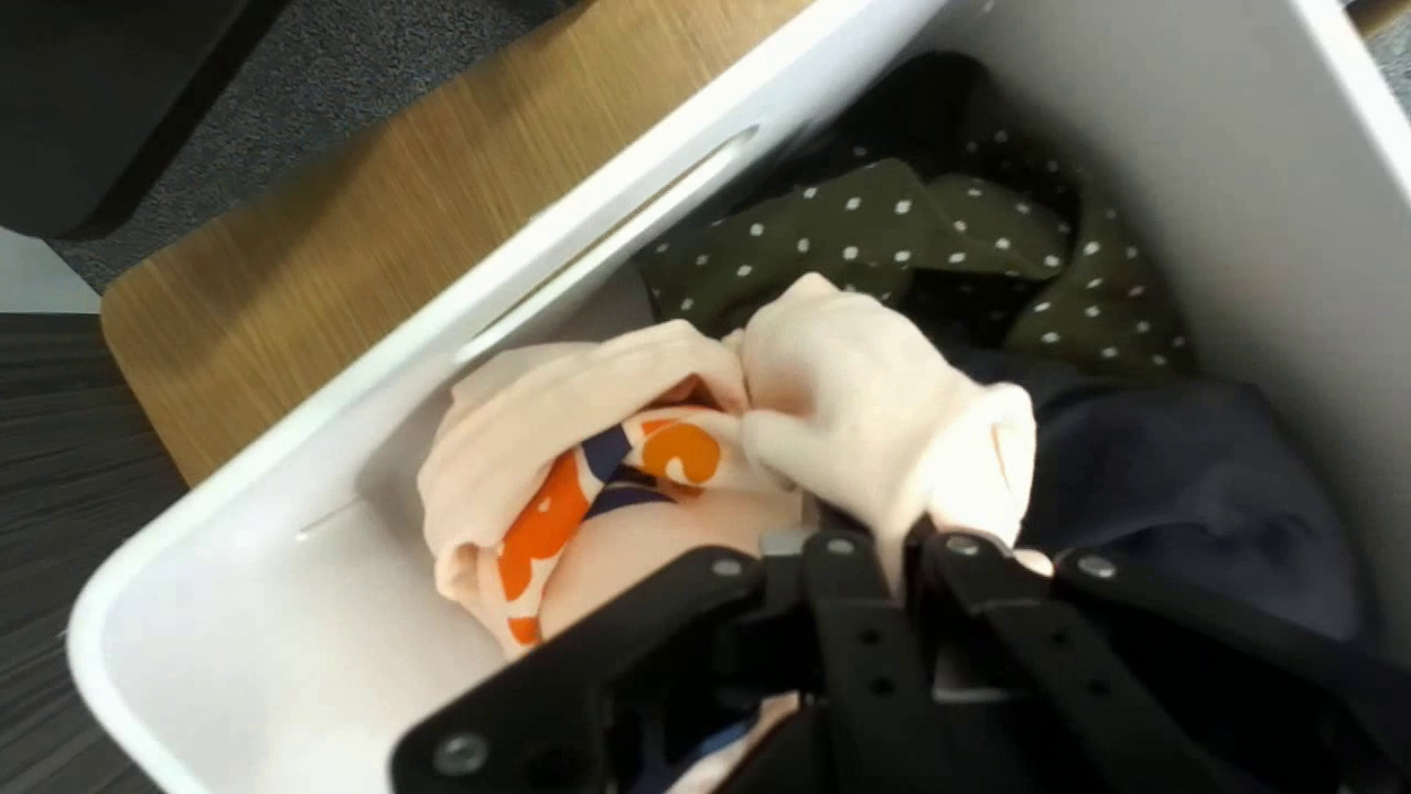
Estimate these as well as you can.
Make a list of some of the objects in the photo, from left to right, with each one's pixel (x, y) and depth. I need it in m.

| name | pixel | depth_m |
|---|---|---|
| white plastic bin | [280, 626] | 0.225 |
| green polka dot cloth | [1015, 247] | 0.242 |
| dark navy cloth | [1196, 481] | 0.224 |

